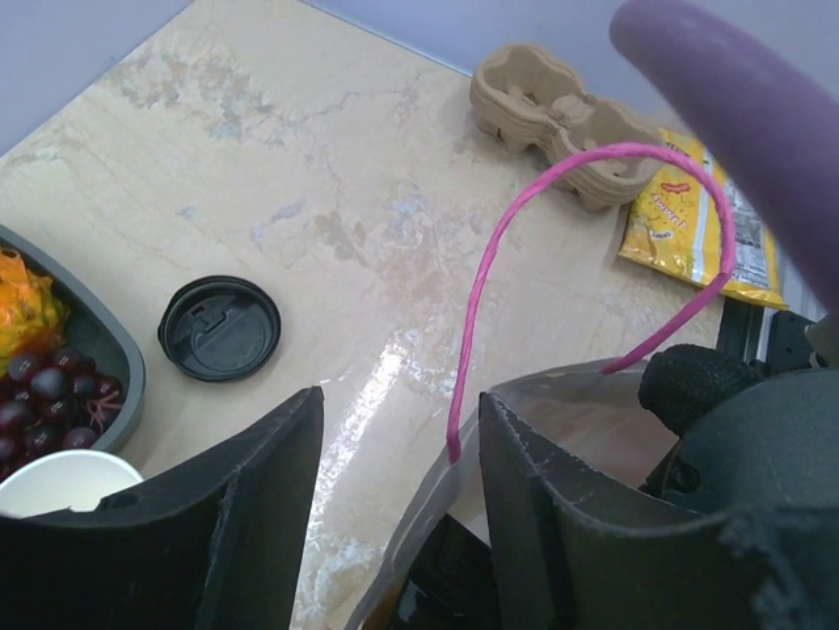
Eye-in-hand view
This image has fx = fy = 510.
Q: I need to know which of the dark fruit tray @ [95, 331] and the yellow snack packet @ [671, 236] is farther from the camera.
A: The yellow snack packet
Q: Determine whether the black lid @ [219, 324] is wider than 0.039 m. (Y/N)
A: Y
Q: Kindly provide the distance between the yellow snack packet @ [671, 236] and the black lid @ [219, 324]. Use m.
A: 0.452 m
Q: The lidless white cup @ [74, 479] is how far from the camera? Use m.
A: 0.286 m
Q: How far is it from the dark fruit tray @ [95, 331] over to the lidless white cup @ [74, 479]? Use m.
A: 0.149 m
